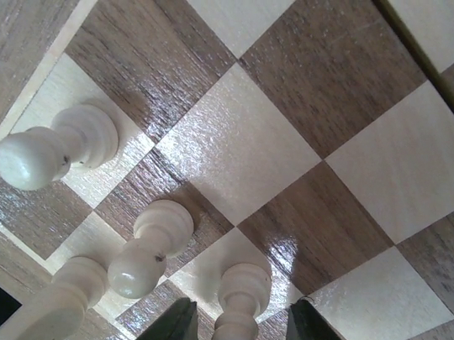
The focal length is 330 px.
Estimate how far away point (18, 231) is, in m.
0.105
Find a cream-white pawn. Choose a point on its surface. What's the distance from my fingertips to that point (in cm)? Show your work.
Where the fingertips would meet: at (245, 317), depth ≈ 9.5 cm
Cream-white pawn: at (34, 157), depth ≈ 6.3 cm
Forward = object depth - fingertip depth = 6.3 - 9.5 = -3.2 cm
Right of the fingertips ≈ -4.1 cm
Down from the fingertips ≈ -4.2 cm
Total distance = √(forward² + right² + down²) = √((-3.2)² + (-4.1)² + (-4.2)²) = 6.7 cm
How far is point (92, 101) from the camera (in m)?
0.083
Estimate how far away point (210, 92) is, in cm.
7.7
